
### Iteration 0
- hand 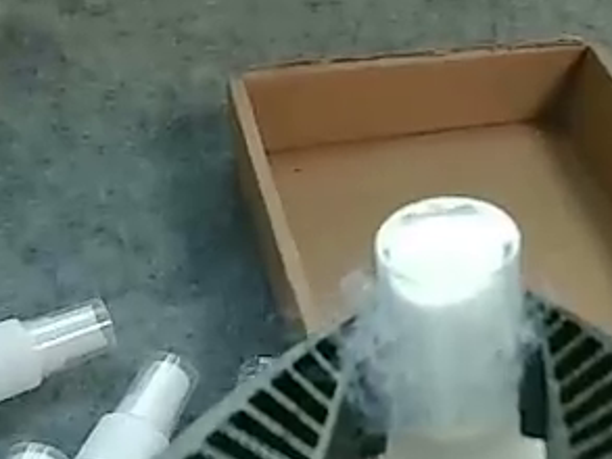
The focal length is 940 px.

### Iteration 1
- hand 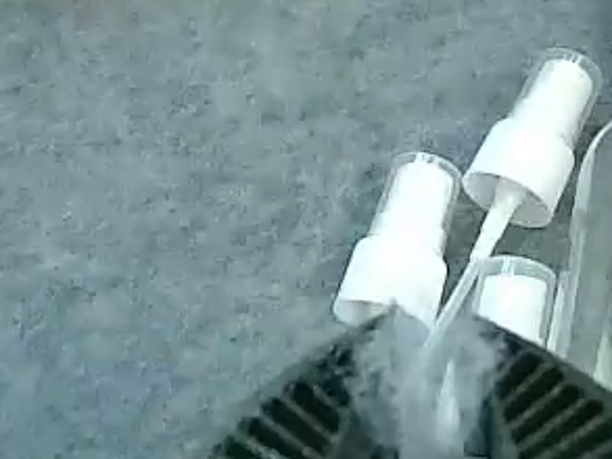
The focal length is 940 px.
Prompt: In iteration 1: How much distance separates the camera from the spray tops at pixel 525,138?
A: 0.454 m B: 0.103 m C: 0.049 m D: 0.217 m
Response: D

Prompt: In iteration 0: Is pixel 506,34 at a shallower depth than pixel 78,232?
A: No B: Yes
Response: A

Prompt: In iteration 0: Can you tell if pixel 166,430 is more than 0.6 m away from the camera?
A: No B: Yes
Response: A

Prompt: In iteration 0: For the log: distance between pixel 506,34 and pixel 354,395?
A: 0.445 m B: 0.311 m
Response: B

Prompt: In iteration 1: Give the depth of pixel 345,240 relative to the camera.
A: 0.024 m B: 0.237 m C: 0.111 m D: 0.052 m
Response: B

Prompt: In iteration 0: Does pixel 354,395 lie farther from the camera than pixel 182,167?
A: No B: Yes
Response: A

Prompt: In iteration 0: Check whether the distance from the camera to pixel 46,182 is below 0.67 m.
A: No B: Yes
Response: B

